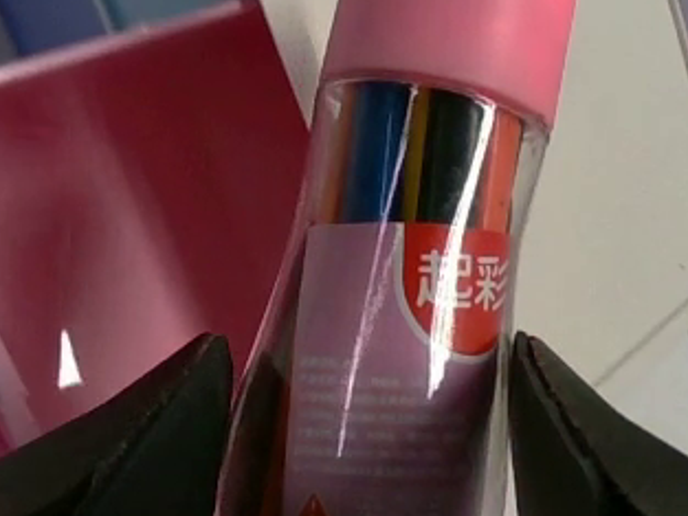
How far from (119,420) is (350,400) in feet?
0.111

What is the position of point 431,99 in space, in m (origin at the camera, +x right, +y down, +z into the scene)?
(0.014, -0.024, 0.131)

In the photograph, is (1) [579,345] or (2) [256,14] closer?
(2) [256,14]

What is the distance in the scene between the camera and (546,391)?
0.373 ft

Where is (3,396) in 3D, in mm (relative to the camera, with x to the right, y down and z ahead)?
(-66, 27, 173)

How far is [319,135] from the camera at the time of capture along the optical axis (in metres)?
0.139

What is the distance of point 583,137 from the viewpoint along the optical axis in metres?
0.263

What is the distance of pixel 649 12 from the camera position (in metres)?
0.287

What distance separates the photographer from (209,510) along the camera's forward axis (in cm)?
12.2

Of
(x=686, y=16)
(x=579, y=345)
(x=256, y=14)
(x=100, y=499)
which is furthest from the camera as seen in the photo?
(x=686, y=16)

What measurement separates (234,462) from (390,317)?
0.107ft

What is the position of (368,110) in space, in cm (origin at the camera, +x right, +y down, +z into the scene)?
(0.4, -2.3, 13.3)

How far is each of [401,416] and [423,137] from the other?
4.2cm

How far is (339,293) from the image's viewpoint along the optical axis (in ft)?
0.419

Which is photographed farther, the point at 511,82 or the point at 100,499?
the point at 511,82

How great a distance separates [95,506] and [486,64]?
8.6 centimetres

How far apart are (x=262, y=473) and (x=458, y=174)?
0.053 metres

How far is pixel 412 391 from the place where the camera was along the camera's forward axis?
0.408ft

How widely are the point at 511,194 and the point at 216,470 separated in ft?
0.202

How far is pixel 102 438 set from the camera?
9.8cm

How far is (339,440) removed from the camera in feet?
0.403

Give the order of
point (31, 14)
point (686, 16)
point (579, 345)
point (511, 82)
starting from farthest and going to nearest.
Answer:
point (686, 16) → point (31, 14) → point (579, 345) → point (511, 82)
